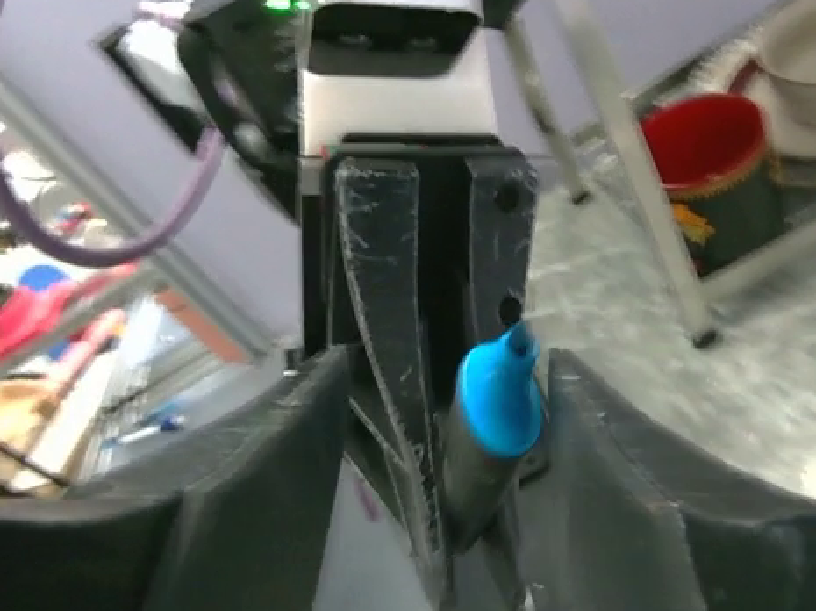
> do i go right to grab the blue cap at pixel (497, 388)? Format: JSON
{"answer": true}
